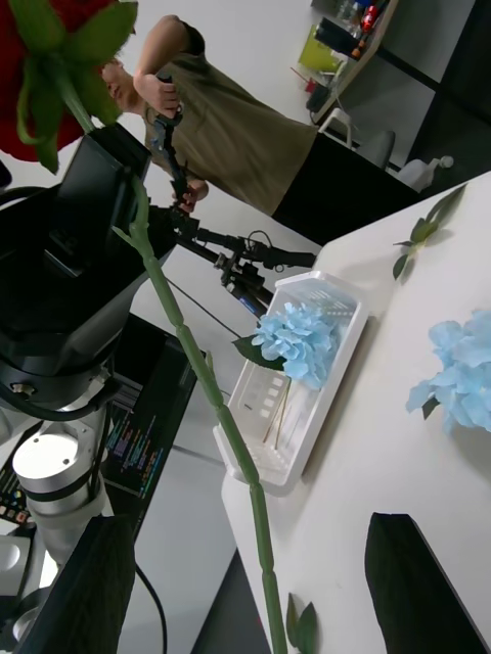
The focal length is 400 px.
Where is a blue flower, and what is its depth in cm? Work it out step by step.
Location: (307, 343)
Opposite edges: (260, 324), (334, 356)
Span in pixels = sqrt((334 - 260)^2 + (356 - 324)^2) = 81 px
Physical span ≈ 14.0 cm
Distance from the camera = focal length * physical span / span in pixels = 400 * 14.0 / 81 = 69.1 cm
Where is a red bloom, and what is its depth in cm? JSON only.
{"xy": [67, 133], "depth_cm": 18.4}
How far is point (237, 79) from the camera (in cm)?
228.6
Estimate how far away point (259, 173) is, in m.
1.33
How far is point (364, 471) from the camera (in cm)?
52.0
